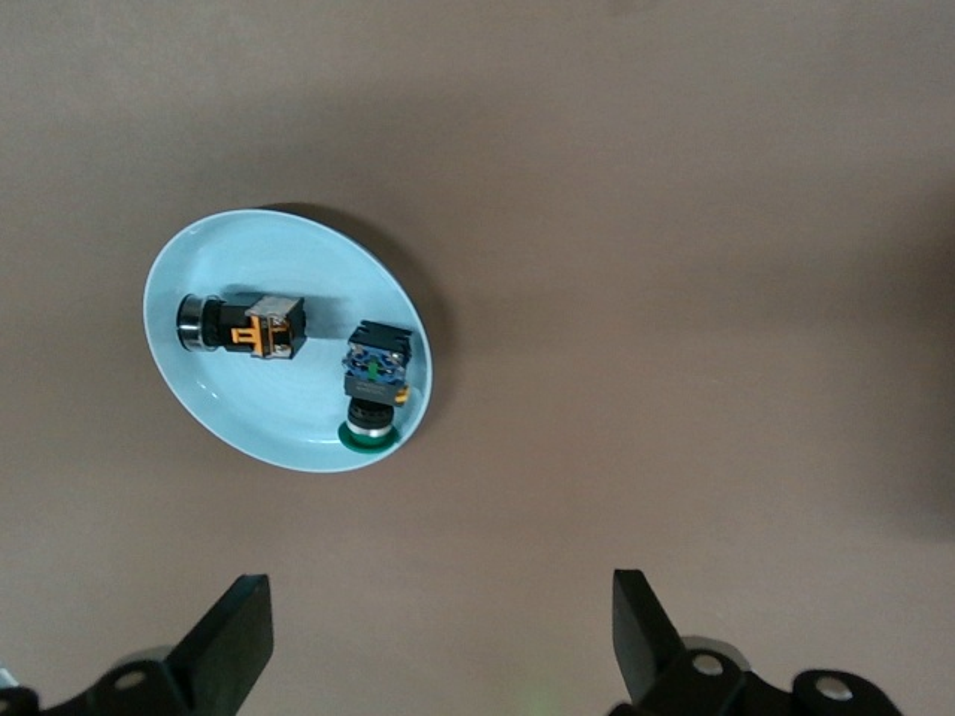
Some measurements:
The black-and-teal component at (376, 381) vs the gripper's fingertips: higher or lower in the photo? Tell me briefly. In the photo, the black-and-teal component at (376, 381) appears higher than the gripper's fingertips.
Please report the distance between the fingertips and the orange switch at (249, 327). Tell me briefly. roughly 22.3 cm
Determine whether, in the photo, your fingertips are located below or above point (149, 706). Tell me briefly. The fingertips appear above point (149, 706) in the photo.
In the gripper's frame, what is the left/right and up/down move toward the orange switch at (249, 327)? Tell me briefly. It's 12.3 cm left and 6.9 cm up.
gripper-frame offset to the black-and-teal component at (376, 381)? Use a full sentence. Move the gripper 5.3 cm left, 3.6 cm up and 18.5 cm forward.
